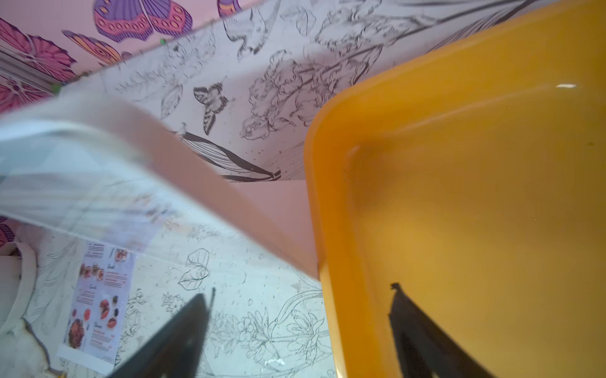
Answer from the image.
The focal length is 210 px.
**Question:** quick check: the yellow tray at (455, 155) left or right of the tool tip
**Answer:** The yellow tray at (455, 155)? right.

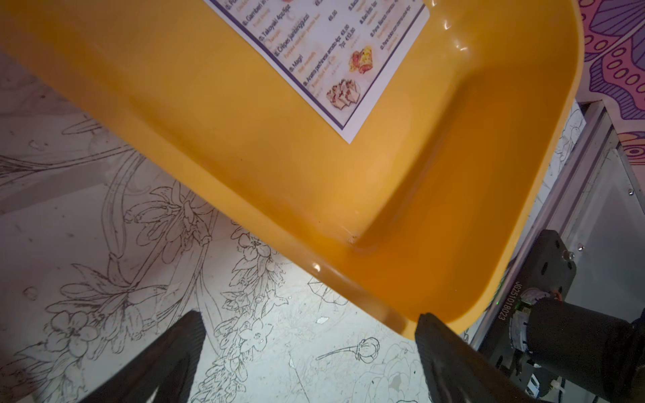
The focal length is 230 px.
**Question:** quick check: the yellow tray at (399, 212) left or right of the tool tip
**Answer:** The yellow tray at (399, 212)? right.

